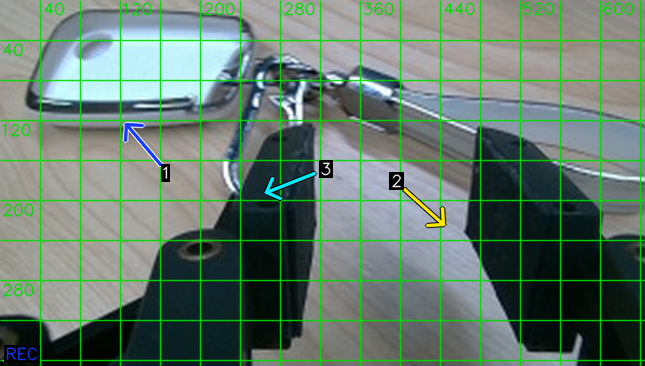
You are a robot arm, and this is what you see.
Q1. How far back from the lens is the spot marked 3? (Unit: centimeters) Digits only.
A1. 7.7

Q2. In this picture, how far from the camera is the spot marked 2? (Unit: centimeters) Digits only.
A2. 13.4

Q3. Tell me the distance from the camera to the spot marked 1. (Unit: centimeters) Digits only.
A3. 15.6

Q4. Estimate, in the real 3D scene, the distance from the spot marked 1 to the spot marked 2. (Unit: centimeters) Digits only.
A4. 9.8

